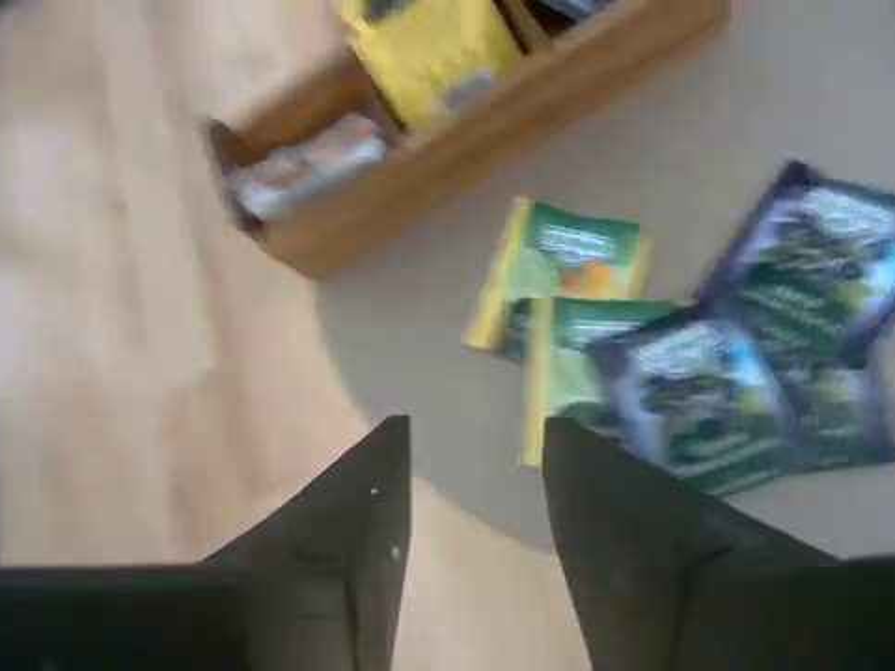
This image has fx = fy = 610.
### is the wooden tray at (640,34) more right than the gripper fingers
yes

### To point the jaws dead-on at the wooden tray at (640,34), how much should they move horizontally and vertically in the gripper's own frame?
right by 8.3 centimeters and up by 8.9 centimeters

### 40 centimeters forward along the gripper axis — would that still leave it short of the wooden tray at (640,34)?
no

